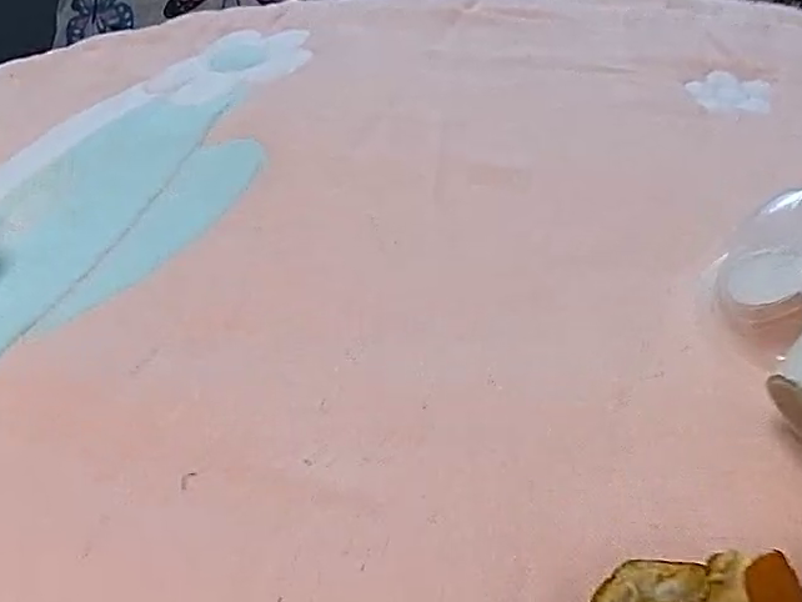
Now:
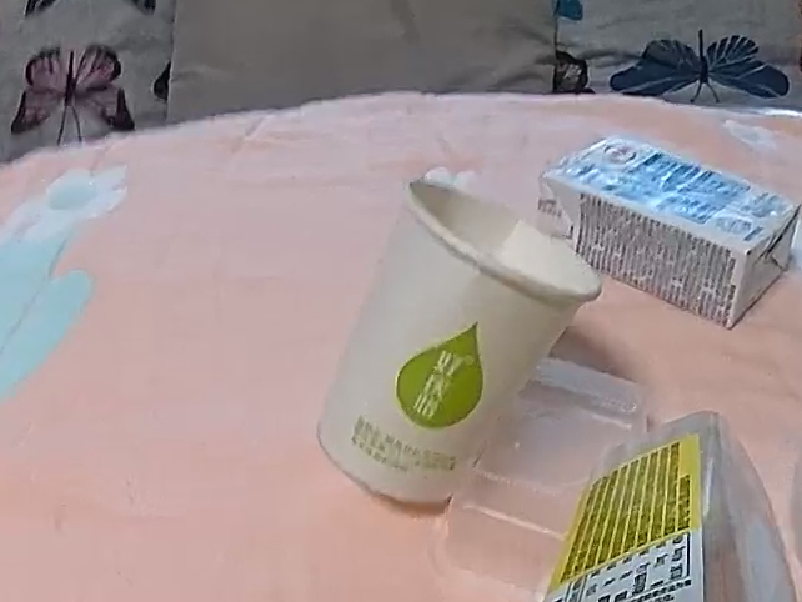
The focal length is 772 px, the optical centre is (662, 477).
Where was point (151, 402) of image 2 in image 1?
[343, 319]
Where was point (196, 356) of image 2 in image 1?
[413, 261]
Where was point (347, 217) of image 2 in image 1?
[615, 111]
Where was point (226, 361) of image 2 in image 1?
[459, 273]
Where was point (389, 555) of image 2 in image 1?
out of view
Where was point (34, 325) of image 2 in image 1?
[176, 201]
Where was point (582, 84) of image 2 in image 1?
out of view
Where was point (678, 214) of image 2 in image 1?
out of view
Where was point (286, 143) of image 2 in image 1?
[519, 21]
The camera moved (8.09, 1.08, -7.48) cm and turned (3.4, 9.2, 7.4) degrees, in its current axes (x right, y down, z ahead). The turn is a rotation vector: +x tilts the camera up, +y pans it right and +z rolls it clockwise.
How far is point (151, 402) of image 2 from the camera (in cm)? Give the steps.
Match in image 1: (343, 319)
Lens distortion: too large to triangulate
Depth: about 26.2 cm
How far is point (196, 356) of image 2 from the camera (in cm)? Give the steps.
Match in image 1: (413, 261)
Lens distortion: too large to triangulate
Depth: about 28.2 cm
